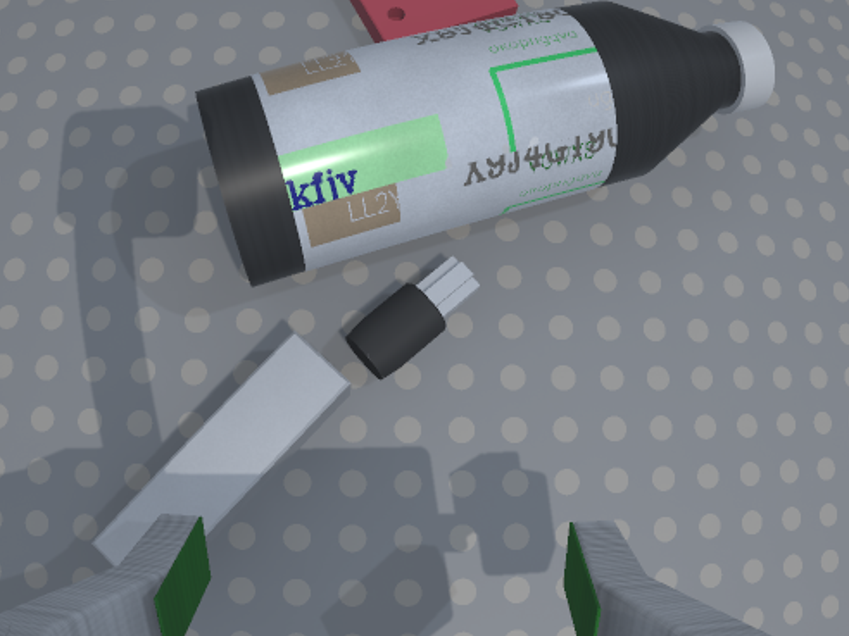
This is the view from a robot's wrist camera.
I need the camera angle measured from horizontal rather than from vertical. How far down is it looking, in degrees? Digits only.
74
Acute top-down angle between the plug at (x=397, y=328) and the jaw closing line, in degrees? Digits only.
42
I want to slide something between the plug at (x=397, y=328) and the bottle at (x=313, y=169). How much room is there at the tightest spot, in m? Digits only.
0.008
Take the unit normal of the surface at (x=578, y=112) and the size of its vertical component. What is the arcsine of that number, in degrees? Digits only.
56
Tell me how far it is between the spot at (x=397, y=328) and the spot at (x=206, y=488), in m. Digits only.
0.066
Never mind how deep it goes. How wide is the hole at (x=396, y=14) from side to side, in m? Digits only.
0.006
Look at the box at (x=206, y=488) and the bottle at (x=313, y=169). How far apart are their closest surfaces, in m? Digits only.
0.014
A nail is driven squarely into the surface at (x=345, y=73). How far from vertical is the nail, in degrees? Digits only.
20
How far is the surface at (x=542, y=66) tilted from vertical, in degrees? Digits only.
85
